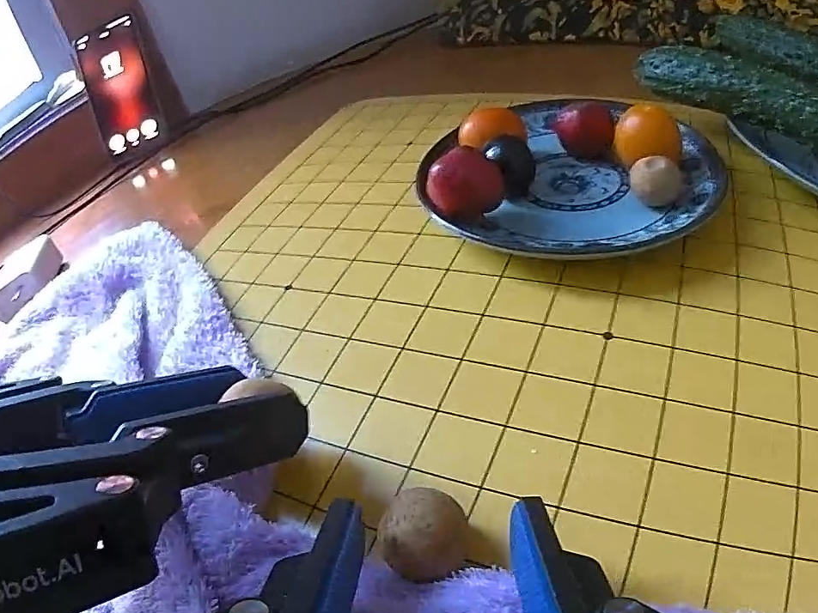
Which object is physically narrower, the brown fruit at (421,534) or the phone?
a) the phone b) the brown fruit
b) the brown fruit

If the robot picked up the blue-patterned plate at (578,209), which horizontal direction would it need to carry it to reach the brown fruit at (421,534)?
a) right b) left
b) left

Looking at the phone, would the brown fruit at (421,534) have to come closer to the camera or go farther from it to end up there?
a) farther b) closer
a) farther

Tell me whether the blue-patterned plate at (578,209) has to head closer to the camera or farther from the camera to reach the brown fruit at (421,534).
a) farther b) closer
b) closer

